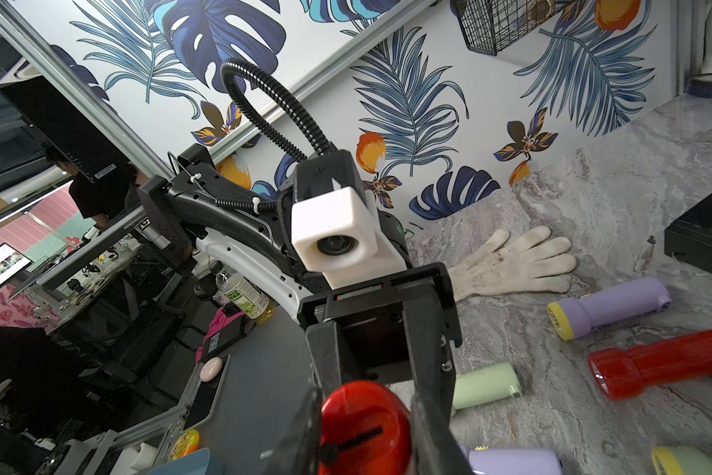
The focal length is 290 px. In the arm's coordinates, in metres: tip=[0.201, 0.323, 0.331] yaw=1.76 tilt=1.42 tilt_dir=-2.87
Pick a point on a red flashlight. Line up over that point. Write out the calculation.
Red flashlight: at (706, 353)
Where the gripper would land: below the image
Error right in the image ≈ 0.209 m
Error up in the image ≈ 0.123 m
Image right, in the arm's axes = (cos(yaw), sin(yaw)) = (cos(1.76), sin(1.76)) = (-0.188, 0.982)
Image up, in the arm's axes = (-sin(yaw), cos(yaw)) = (-0.982, -0.188)
Move = error right · image right + error up · image up = 0.209 · (-0.188, 0.982) + 0.123 · (-0.982, -0.188) = (-0.160, 0.182) m
Goal = tip + move = (0.201, 0.323) + (-0.160, 0.182) = (0.041, 0.505) m
Distance to move = √((-0.160)² + 0.182²) = 0.242 m
Lined up already (within 0.02 m)? 0.242 ≥ 0.02, so no
